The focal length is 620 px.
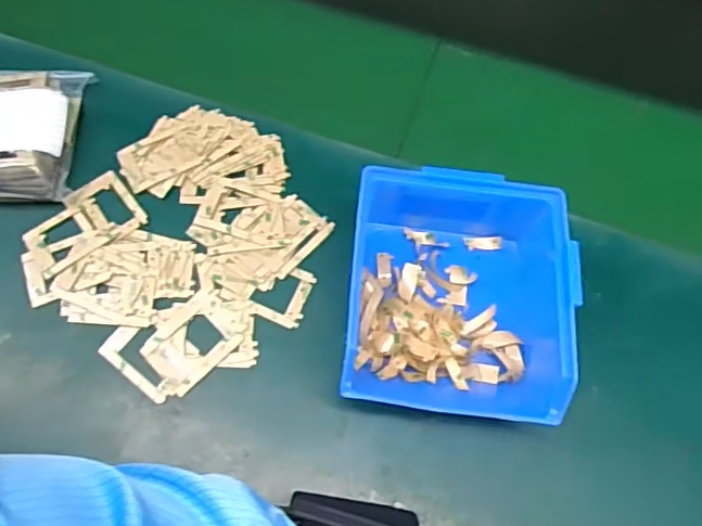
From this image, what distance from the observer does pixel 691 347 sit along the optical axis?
0.42 meters

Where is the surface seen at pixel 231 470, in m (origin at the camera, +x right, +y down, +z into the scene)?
(-0.069, 0.119, 0.357)

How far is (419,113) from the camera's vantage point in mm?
477

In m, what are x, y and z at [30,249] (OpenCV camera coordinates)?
(-0.210, -0.008, 0.390)

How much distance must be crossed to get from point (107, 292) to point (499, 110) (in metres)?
0.31

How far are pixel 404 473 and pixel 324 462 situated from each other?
0.151 feet

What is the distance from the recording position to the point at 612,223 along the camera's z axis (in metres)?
0.44

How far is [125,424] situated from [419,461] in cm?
17.4

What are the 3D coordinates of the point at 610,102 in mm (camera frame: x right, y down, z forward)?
(190, -119, 471)

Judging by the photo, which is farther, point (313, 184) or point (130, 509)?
point (313, 184)

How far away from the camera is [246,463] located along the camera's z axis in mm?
361

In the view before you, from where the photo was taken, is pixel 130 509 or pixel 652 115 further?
pixel 652 115

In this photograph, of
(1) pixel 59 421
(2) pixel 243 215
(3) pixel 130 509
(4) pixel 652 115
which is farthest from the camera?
(4) pixel 652 115

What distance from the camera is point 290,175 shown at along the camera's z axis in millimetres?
434

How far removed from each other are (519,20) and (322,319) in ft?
1.45

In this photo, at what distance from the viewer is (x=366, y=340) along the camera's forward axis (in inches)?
15.13

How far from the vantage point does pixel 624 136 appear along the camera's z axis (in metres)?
0.46

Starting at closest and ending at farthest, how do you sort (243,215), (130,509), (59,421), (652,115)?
(130,509)
(59,421)
(243,215)
(652,115)

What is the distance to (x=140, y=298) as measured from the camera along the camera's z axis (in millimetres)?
386

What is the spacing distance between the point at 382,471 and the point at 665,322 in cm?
20.7

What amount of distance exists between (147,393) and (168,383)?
0.047ft

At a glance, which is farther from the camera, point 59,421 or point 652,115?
point 652,115

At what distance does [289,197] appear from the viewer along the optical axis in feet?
1.39
